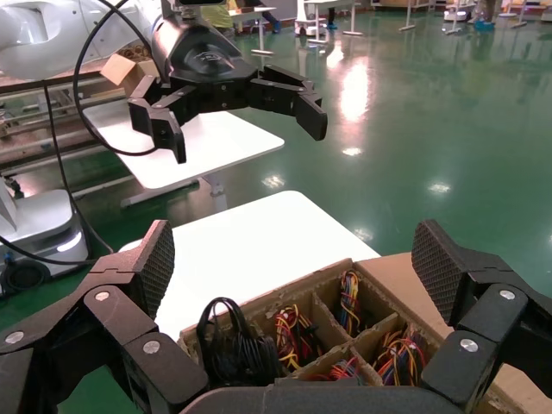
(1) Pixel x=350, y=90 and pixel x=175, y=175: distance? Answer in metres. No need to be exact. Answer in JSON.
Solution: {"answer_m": 3.1}
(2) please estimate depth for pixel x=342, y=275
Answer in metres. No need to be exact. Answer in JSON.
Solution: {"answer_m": 0.5}
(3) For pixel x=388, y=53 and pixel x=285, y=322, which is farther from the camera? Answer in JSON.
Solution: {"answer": "pixel x=388, y=53"}
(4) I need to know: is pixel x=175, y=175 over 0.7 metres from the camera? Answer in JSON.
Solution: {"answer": true}
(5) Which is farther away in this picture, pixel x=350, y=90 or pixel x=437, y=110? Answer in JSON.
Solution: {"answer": "pixel x=350, y=90"}
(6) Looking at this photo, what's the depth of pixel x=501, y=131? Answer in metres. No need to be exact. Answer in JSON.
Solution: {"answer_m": 2.9}
